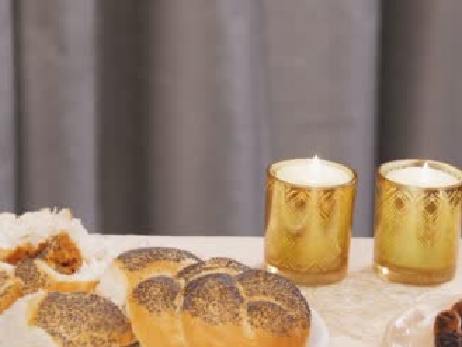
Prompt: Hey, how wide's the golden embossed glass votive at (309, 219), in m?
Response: 0.07

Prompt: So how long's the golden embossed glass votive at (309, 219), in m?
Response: 0.10

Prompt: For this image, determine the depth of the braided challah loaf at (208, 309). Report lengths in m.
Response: 1.36

